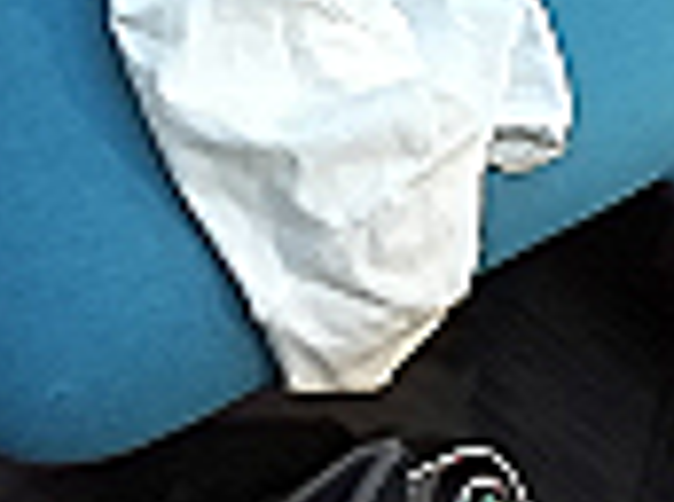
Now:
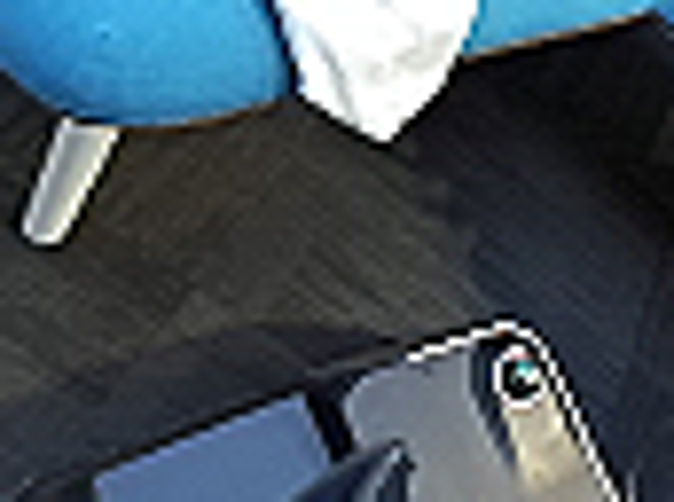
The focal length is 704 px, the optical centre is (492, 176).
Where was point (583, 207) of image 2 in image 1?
[586, 329]
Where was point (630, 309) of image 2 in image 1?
[636, 439]
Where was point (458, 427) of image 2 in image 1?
out of view
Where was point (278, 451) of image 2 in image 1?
out of view
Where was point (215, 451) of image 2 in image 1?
out of view
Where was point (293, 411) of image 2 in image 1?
out of view
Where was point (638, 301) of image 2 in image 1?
[645, 429]
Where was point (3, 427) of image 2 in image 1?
out of view
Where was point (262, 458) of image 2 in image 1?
out of view
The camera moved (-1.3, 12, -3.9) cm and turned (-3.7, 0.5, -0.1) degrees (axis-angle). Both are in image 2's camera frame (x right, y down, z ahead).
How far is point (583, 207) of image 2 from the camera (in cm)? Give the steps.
Same point in image 1: (586, 329)
Lens distortion: small
Without the rotation = (586, 329) rotated by (3.7, -0.5, 0.1) degrees = (578, 282)
Disparity in y = 282 - 207 = 75 px
Pixels from centre = 282 - 176 = 106 px
Depth = (focal length × move down - pixels from centre × move ahead) / disparity = (704 × 12 - 106 × (-3.9)) / 75 = (8448 - (-413.4)) / 75 = 8861.4 / 75 = 118.2 cm
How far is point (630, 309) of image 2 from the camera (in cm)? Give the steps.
Same point in image 1: (636, 439)
Lens distortion: small
Without the rotation = (636, 439) rotated by (3.7, -0.5, 0.1) degrees = (626, 388)
Disparity in y = 388 - 309 = 79 px
Pixels from centre = 388 - 176 = 212 px
Depth = (focal length × move down - pixels from centre × move ahead) / disparity = (704 × 12 - 212 × (-3.9)) / 79 = (8448 - (-826.8)) / 79 = 9274.8 / 79 = 117.4 cm
